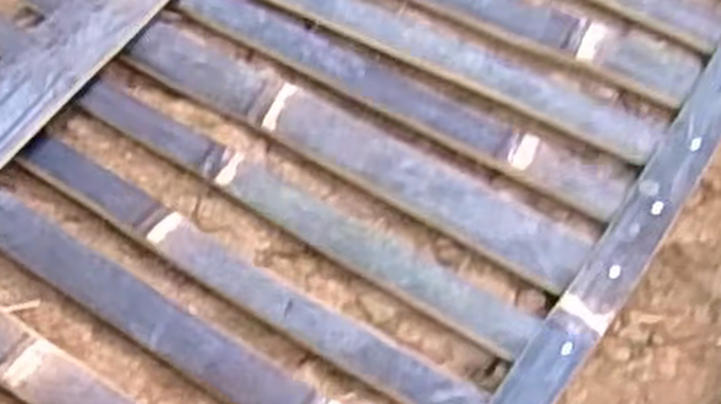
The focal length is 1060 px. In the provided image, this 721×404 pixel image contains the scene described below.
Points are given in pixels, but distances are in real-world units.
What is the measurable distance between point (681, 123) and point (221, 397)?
301 millimetres

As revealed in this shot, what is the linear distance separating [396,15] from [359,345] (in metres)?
0.229

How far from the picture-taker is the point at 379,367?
21.16 inches

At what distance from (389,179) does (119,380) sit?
18.7cm

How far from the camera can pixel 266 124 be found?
24.16 inches

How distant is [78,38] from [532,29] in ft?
0.892

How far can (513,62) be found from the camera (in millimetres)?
652

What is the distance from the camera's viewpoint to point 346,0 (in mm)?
670

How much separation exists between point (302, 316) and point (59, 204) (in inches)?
6.23

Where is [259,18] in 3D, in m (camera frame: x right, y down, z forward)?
(-0.063, -0.113, 0.657)

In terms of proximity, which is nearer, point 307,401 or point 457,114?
point 307,401

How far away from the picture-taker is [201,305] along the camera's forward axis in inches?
21.90

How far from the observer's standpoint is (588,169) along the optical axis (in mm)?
612

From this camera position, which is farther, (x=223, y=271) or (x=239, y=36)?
(x=239, y=36)

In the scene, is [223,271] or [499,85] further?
[499,85]

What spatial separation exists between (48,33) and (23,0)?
48mm

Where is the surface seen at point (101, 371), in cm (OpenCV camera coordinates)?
(-13.3, 8.8, 53.2)

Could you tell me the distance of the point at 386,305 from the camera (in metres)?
0.565

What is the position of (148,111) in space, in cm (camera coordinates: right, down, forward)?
(-12.5, -5.3, 61.5)

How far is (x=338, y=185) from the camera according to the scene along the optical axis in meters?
0.604

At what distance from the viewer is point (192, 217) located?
586 millimetres
